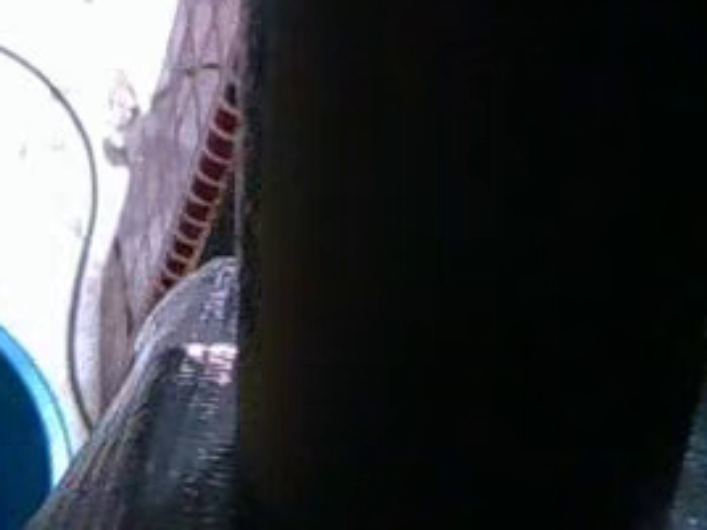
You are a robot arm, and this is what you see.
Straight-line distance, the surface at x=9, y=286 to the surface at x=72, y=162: 6.2 inches.
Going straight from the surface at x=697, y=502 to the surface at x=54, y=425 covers 22.4 inches.
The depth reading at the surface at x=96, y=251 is 38.6 inches.
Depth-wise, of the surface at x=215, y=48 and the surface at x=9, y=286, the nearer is the surface at x=215, y=48.
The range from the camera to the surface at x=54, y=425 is 23.4 inches.
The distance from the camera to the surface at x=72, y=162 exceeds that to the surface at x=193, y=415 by 37.9 inches.
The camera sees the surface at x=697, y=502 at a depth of 2.5 inches.
